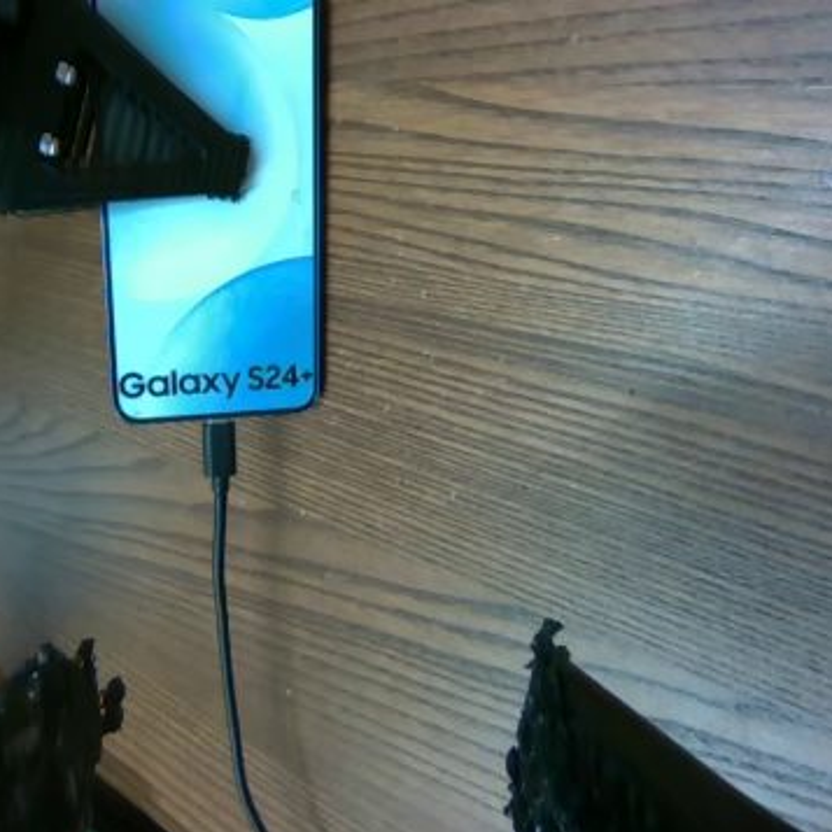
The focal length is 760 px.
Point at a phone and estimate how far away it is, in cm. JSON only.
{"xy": [213, 259], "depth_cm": 28.5}
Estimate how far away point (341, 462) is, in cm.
29.3
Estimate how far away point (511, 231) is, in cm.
23.9
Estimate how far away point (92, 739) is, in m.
0.09
